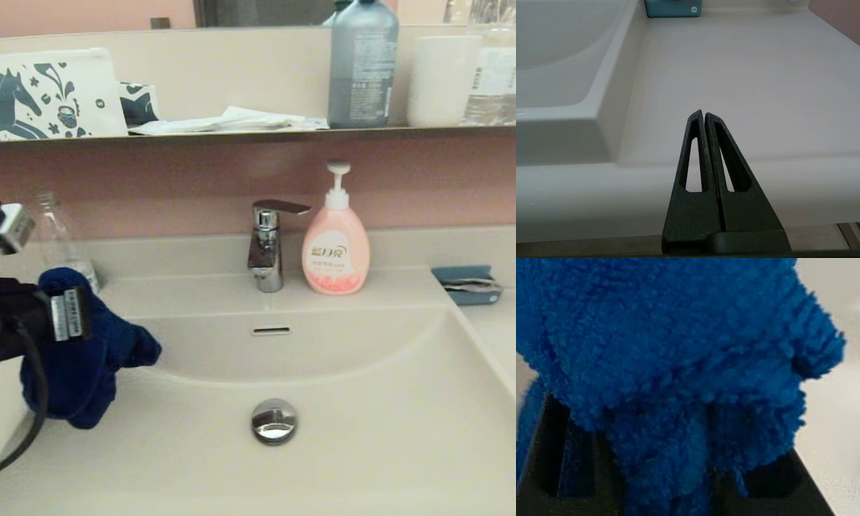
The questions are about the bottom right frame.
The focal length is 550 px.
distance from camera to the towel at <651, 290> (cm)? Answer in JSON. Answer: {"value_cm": 8.2}
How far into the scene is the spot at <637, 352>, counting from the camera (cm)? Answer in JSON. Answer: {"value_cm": 8.1}
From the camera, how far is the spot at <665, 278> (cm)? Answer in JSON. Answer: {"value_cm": 8.2}
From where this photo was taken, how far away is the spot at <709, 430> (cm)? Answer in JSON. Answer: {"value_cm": 8.9}
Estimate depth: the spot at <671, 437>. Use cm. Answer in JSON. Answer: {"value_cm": 8.5}
